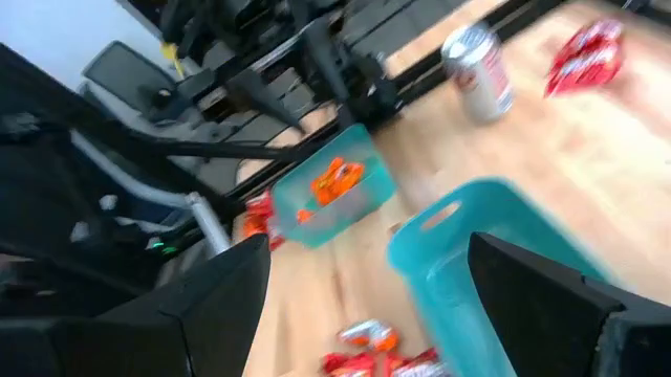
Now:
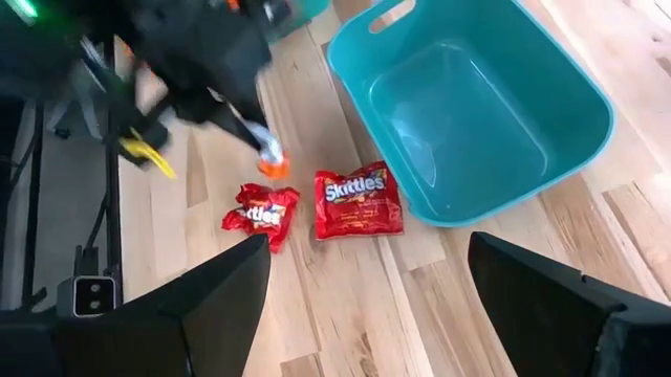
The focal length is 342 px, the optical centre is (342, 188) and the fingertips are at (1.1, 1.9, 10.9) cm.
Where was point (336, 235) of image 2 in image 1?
out of view
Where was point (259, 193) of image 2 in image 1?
[341, 361]
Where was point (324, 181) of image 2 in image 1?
[392, 363]
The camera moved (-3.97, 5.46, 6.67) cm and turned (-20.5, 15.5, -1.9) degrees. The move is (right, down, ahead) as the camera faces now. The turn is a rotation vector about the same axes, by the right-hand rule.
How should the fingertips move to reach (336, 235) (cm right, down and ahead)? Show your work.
Match in image 1: out of view, so can't triangulate
Estimated depth ≈ 32.7 cm
Right of the camera = (x − centre x) × depth / focal length = (336 − 342) × 32.7 / 342 = -0.6 cm
Down from the camera = (y − centre y) × depth / focal length = (235 − 188) × 32.7 / 342 = 4.5 cm
Offset = (right, down, depth) − fingertips = (-0.6, 4.5, 32.7) − (1.1, 1.9, 10.9) = (-1.7, 2.6, 21.8) cm
Between the fingers? no
